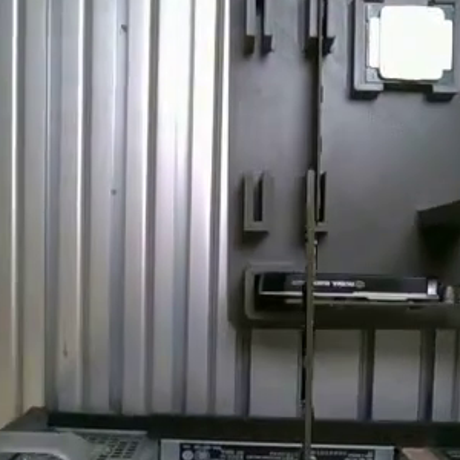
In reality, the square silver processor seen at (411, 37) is 5 centimeters wide.
